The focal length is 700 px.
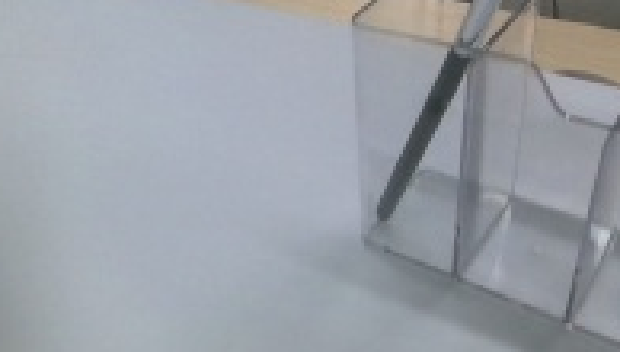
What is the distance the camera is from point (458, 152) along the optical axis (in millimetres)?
237

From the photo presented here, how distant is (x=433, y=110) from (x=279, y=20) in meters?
0.245

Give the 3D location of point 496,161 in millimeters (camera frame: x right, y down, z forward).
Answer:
(59, -5, 230)

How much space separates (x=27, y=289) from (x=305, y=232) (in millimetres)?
120

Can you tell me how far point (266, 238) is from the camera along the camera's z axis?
0.298 meters

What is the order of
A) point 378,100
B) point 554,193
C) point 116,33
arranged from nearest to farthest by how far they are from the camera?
point 554,193 < point 378,100 < point 116,33

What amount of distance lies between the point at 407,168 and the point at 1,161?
22.2cm

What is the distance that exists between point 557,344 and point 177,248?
5.97 inches

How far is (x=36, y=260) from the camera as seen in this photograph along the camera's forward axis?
0.970ft

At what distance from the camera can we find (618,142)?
0.202 metres

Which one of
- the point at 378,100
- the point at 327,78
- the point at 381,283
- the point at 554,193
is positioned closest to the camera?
the point at 554,193

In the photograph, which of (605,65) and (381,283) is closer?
(605,65)

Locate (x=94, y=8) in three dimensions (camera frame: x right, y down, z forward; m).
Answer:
(-0.161, -0.125, 0.500)

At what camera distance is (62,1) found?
0.512 m

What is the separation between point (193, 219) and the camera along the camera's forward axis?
31.1cm

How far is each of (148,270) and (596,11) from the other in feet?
0.639

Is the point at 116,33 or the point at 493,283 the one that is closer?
the point at 493,283

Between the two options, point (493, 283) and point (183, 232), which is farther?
point (183, 232)

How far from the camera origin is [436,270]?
27.6 cm

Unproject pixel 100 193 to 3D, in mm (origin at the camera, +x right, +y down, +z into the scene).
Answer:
(-101, 8, 328)

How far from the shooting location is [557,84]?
253 mm

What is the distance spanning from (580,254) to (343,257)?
91mm

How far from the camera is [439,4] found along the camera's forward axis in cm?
26.9
